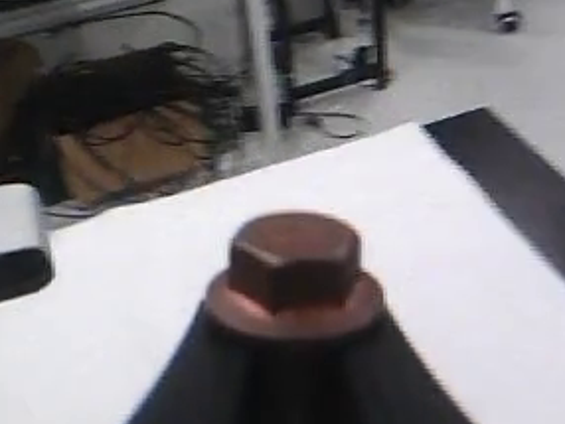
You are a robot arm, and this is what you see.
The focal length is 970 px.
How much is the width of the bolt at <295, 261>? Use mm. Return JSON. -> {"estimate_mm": 14}
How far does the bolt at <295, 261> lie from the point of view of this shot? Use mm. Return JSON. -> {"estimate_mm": 100}
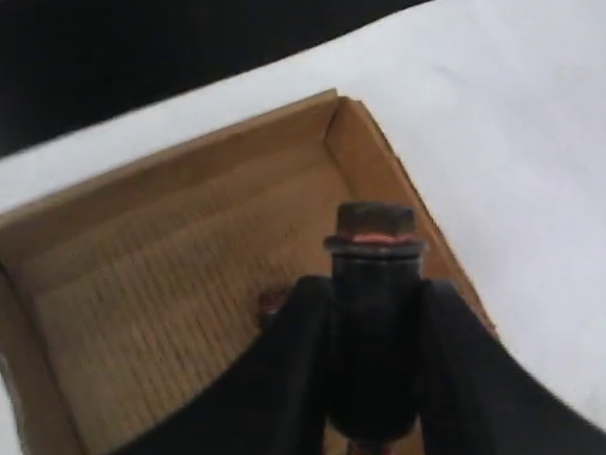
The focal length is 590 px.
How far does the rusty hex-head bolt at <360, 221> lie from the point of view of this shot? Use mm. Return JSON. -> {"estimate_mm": 111}
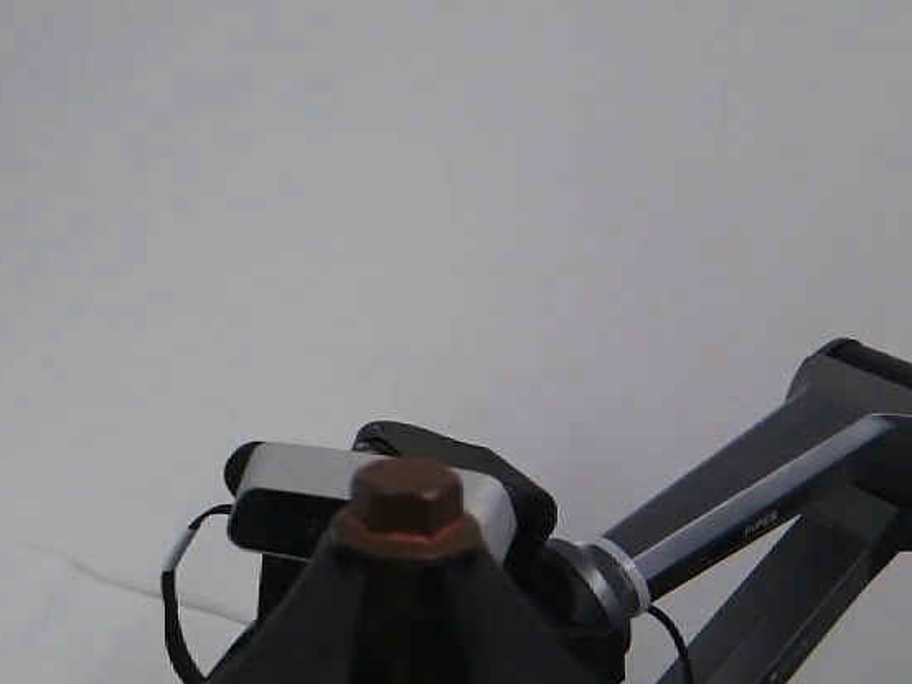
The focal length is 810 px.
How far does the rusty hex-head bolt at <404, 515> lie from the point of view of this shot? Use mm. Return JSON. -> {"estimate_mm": 102}
